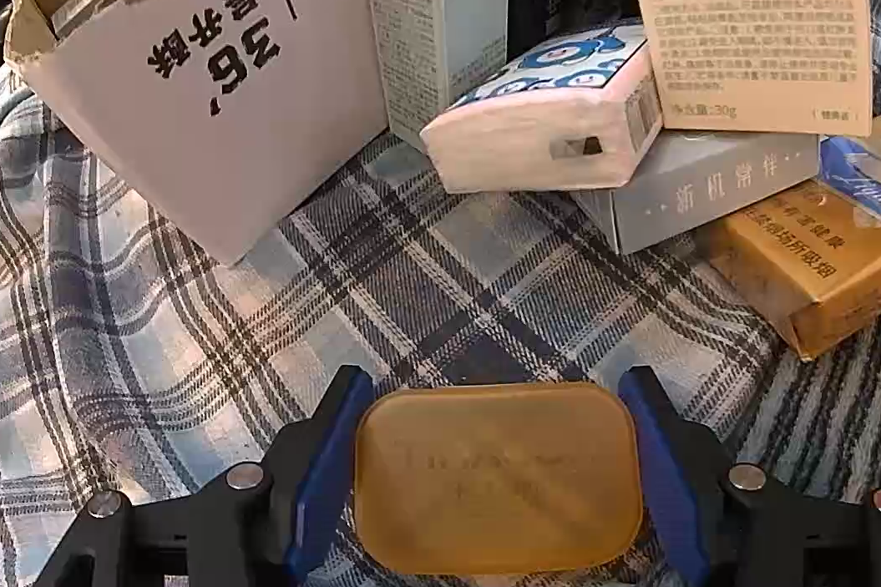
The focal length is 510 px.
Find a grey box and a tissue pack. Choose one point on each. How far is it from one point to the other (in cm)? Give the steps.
Grey box: pixel (696, 189), depth ≈ 11.6 cm
Tissue pack: pixel (546, 131), depth ≈ 10.6 cm
Difference across the image ≈ 3.9 cm
Depth difference = 11.6 - 10.6 = 1.0 cm
Total distance = √(difference across the image² + depth difference²) = √(3.9² + 1.0²) = 4.0 cm
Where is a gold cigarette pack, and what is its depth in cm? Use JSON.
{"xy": [856, 255], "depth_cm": 9.5}
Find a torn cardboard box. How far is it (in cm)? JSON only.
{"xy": [204, 98], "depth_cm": 10.4}
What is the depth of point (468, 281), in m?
0.14
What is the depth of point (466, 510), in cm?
9.4
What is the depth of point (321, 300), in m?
0.14
